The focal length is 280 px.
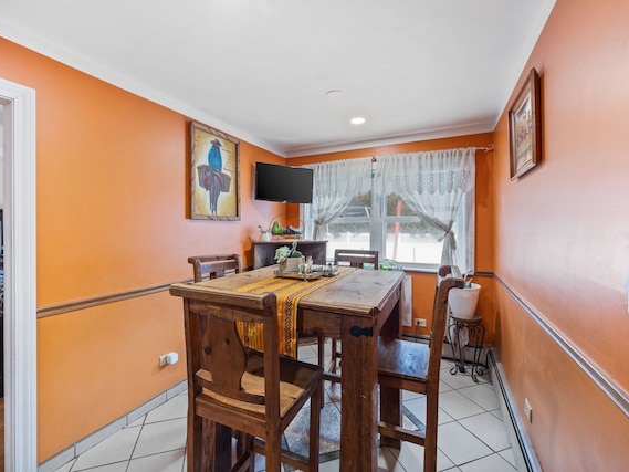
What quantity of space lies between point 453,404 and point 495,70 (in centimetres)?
245

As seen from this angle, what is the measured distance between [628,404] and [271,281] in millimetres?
1422

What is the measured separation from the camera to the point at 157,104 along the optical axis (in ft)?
7.28

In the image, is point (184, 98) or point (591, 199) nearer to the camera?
point (591, 199)

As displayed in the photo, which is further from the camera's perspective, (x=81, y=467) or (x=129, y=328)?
(x=129, y=328)

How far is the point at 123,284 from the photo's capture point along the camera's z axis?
1.98m

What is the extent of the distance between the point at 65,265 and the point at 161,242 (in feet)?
2.16

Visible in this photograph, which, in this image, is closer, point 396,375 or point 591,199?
point 591,199

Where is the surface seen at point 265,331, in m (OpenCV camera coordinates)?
(-0.16, 0.32, 0.94)

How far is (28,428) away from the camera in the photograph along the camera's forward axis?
1.49 m

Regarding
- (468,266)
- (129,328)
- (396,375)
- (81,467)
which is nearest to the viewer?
(396,375)

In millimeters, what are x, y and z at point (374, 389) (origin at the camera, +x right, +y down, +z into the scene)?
(245, 634, 1168)

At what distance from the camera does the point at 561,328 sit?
3.83ft

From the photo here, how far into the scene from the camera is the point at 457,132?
9.99ft

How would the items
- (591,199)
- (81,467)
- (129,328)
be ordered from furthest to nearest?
(129,328) > (81,467) > (591,199)

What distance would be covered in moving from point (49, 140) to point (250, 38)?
4.26 feet

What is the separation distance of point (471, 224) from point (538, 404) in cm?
190

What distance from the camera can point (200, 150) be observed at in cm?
258

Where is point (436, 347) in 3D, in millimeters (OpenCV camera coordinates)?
(546, 502, 1277)

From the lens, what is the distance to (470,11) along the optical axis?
1404mm

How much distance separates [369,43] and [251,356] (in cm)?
187

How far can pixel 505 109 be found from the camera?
233 cm

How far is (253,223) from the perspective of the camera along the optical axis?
3.40 metres
